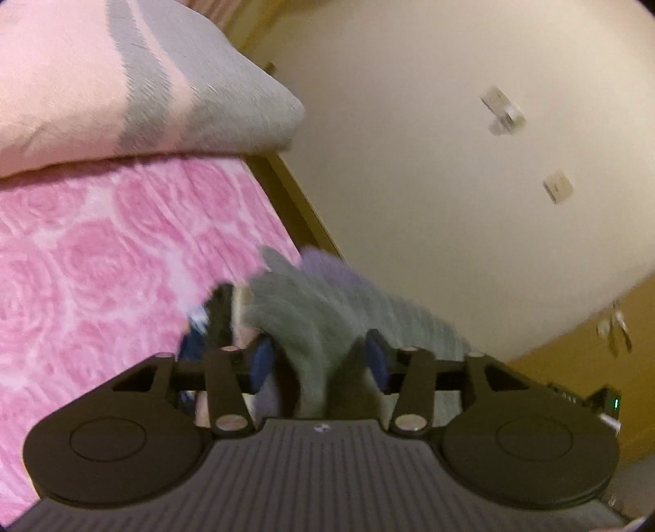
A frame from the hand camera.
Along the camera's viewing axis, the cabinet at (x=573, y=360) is 81.1 cm out.
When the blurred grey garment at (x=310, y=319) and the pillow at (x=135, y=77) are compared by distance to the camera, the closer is the blurred grey garment.
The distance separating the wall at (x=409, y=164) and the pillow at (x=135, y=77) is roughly 104.5 cm.
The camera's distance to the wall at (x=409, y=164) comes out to 114.1 cm.
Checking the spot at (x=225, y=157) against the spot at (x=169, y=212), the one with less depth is the spot at (x=169, y=212).
